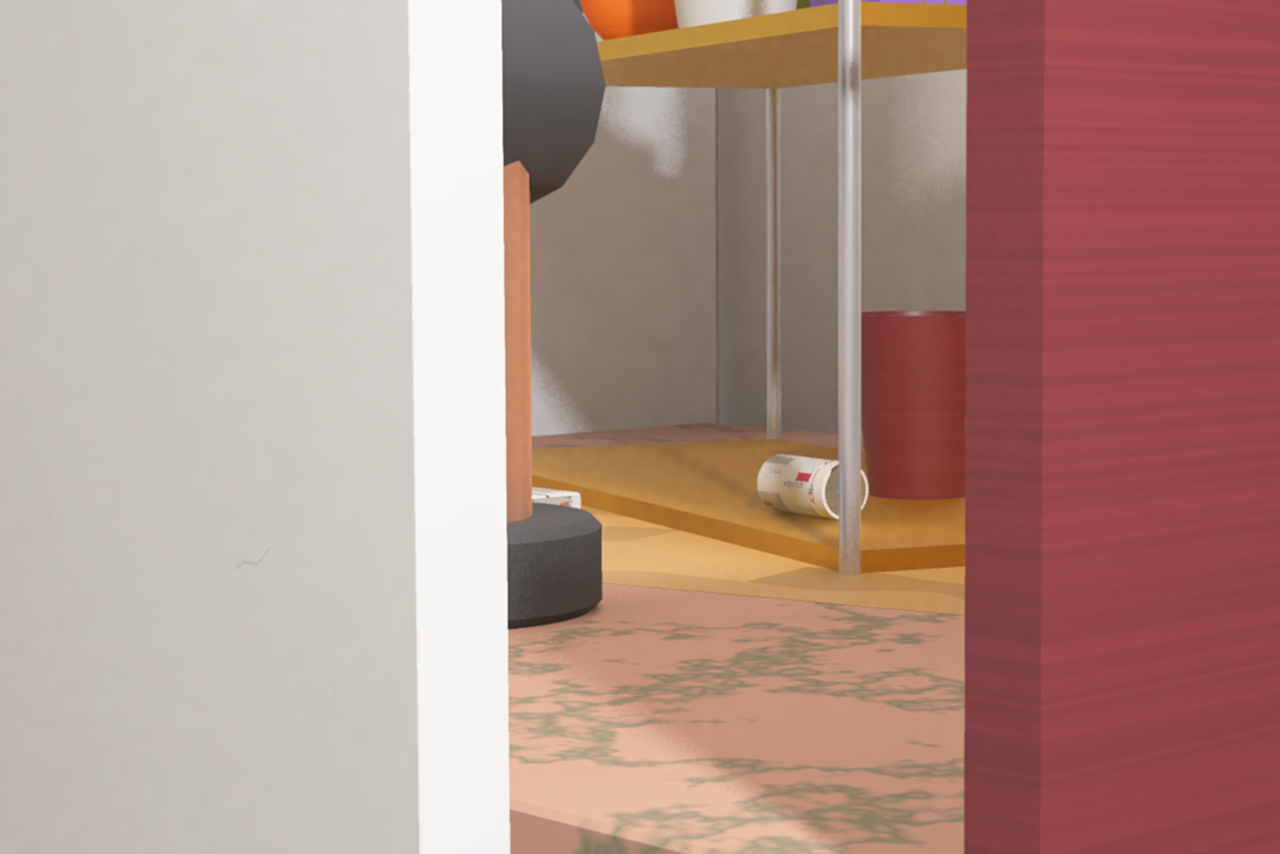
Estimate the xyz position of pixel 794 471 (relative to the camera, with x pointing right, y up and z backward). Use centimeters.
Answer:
(7.0, -2.0, -121.8)

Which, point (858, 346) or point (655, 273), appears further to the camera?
point (655, 273)

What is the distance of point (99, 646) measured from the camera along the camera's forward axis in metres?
0.547

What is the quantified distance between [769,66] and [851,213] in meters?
0.316

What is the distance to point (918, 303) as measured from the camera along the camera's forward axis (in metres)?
1.773

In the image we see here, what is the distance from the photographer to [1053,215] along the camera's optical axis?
20.72 inches

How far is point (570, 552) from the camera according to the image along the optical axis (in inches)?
38.15

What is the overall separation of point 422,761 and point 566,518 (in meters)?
0.526

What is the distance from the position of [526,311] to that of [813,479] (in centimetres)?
25.1

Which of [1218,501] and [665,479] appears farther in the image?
[665,479]

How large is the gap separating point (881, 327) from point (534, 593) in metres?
0.372

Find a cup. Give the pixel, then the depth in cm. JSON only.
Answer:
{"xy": [913, 403], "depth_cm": 127.9}

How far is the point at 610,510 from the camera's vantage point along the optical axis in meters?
1.327

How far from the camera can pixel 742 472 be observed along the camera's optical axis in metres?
1.430

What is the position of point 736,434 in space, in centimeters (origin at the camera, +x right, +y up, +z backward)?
(6.4, -0.5, -179.4)

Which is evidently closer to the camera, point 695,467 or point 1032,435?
point 1032,435

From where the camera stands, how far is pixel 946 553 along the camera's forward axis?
1113 mm

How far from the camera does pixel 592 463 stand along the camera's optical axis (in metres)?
1.487
